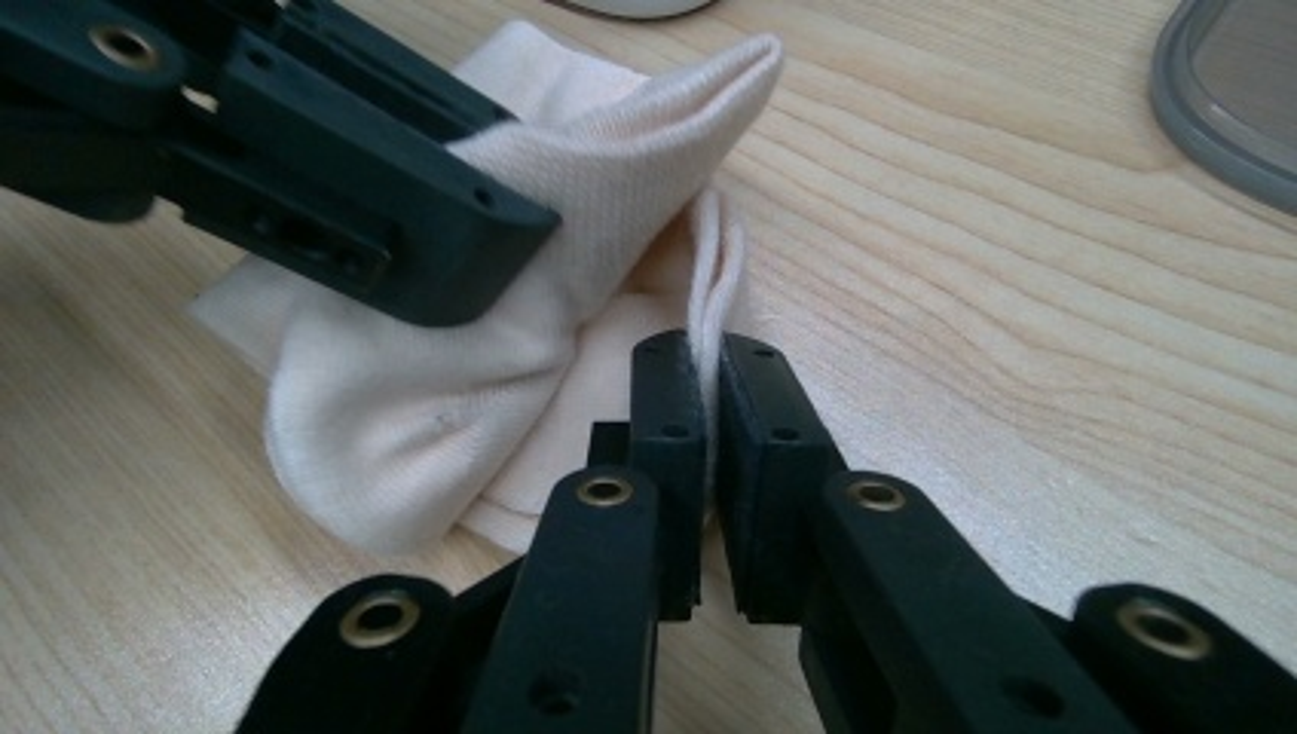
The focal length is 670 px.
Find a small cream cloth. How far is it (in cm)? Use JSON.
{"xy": [429, 420], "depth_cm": 9.0}
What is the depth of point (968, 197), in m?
0.137
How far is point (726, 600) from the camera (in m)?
0.101
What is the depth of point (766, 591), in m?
0.073
